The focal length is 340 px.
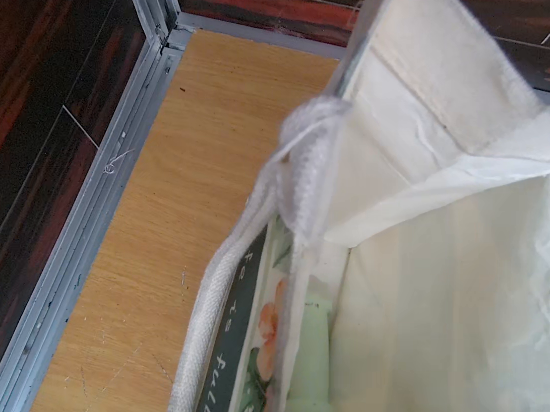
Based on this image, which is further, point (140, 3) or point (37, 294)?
point (140, 3)

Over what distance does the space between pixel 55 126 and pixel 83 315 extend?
19.4cm

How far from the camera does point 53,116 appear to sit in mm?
363

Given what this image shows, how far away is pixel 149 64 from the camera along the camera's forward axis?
0.46 m

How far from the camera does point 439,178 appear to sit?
154 millimetres

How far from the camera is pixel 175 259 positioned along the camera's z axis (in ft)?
1.14

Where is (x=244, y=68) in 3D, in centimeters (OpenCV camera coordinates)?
(-3.9, -15.9, 44.2)

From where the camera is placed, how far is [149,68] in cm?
45.7

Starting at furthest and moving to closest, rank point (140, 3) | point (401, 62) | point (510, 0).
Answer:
1. point (140, 3)
2. point (510, 0)
3. point (401, 62)

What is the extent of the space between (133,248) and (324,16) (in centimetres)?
33.7

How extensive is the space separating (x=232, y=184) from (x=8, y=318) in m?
0.28

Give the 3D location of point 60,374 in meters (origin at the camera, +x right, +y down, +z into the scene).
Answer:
(-0.207, 0.153, 0.304)

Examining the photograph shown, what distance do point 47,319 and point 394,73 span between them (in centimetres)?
41.0

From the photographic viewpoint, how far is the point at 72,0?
35.8 cm

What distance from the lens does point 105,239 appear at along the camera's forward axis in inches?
13.89

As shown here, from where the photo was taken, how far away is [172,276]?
1.114ft

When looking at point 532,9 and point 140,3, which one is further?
point 140,3
